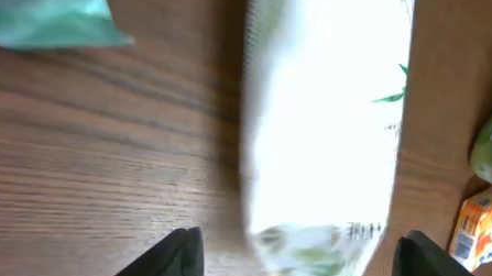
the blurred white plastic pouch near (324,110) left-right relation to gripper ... right
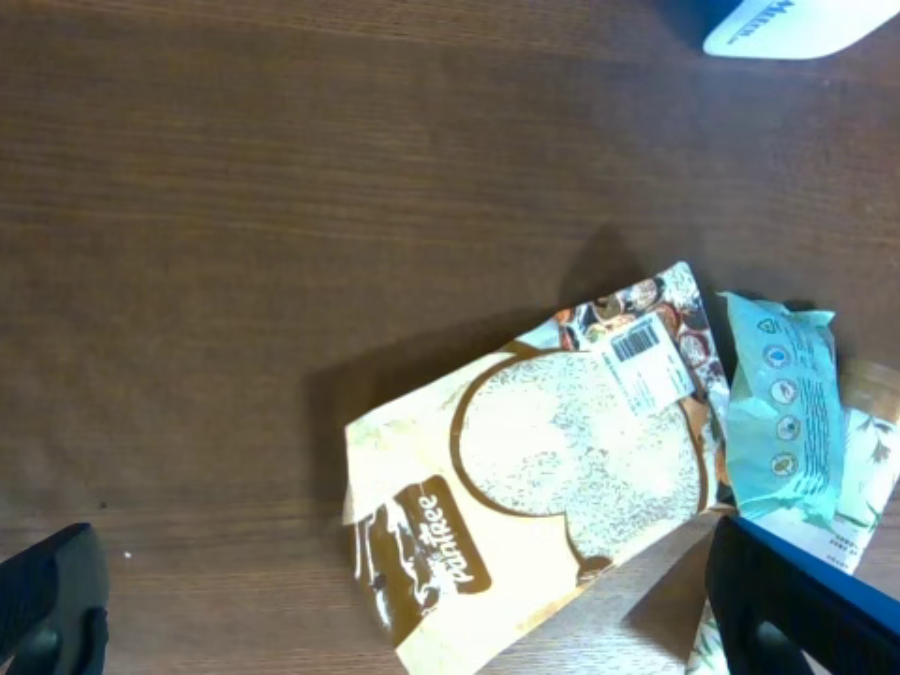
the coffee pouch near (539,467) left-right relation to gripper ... right
